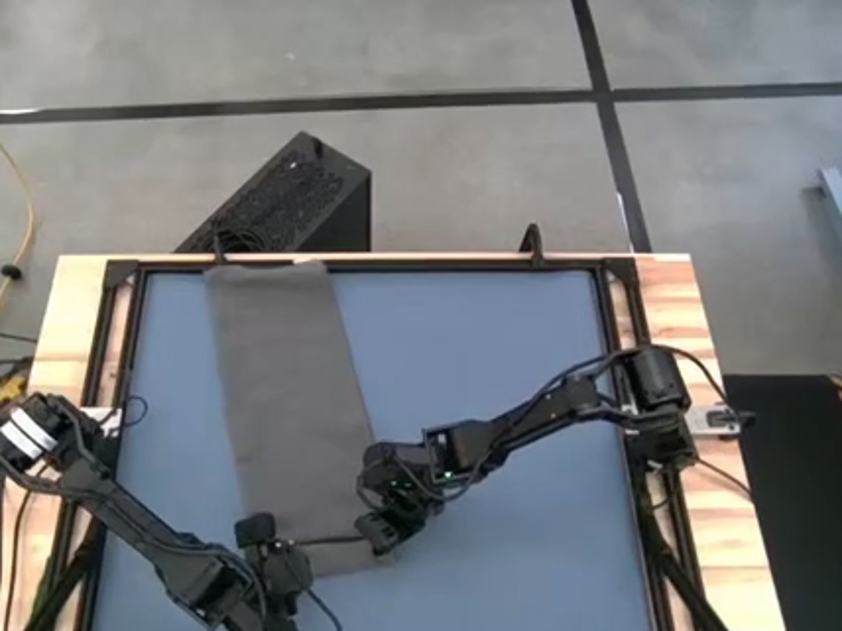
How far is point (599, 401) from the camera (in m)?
0.695
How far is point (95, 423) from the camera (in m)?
0.942
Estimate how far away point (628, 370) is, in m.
0.716
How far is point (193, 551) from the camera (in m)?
0.723
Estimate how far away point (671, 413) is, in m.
0.686
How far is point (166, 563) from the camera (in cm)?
70.9
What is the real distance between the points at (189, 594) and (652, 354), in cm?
59.1
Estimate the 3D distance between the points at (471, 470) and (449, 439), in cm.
5.1
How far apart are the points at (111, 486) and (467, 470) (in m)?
0.430
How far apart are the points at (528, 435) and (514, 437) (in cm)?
1.9
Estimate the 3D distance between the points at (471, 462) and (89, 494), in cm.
45.1
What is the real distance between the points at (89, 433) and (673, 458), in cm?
77.9
